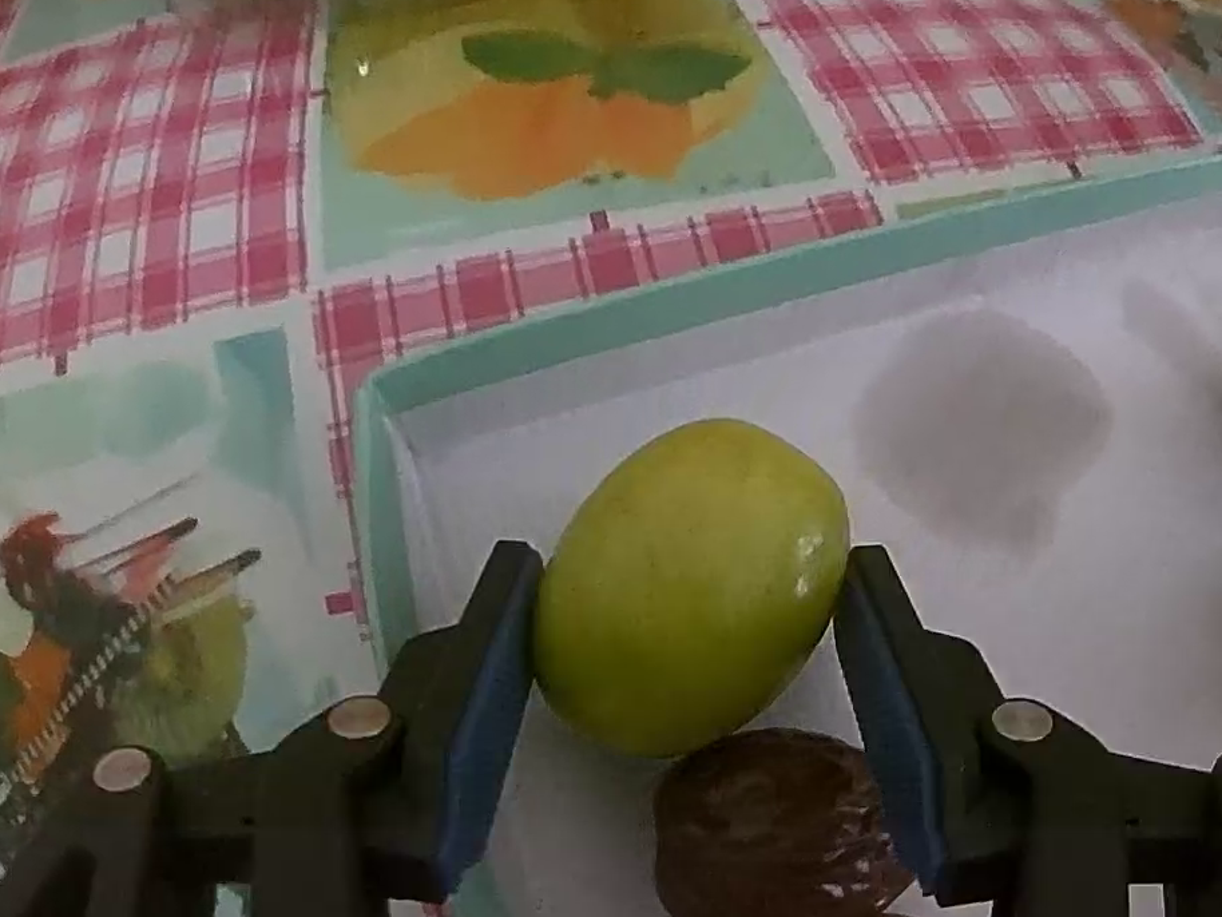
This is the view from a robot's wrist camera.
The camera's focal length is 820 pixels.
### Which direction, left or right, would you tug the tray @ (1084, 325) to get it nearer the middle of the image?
left

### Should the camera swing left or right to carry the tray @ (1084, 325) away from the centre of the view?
left

